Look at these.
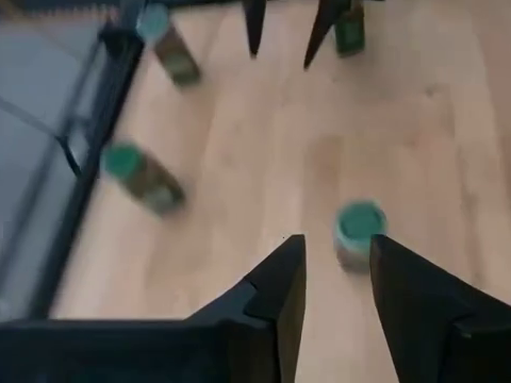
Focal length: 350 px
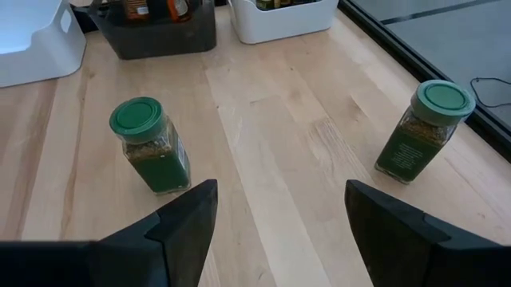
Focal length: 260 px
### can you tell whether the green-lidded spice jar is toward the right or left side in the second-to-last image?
left

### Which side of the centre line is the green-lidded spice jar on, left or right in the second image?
right

